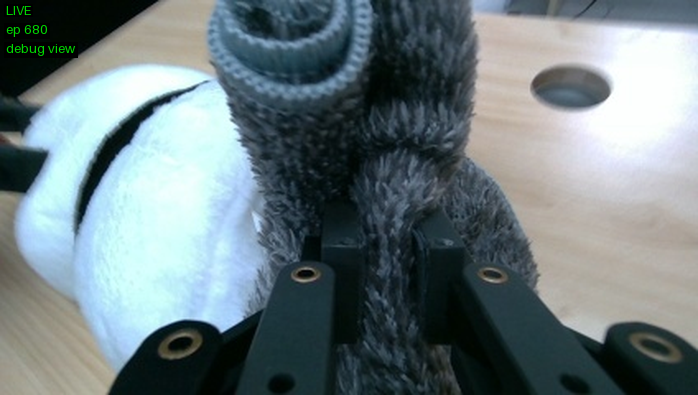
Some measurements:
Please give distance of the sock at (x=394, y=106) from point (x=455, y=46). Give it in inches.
0.7 in

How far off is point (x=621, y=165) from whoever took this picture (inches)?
8.2 in

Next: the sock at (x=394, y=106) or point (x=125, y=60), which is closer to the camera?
the sock at (x=394, y=106)

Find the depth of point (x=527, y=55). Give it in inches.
11.2 in

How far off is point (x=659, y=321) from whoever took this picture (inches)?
6.2 in

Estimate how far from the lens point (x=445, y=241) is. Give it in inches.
3.0 in

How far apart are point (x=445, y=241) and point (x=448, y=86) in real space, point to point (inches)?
1.4 in

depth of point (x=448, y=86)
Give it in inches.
3.3 in

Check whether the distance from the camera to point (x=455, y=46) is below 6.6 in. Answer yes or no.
yes

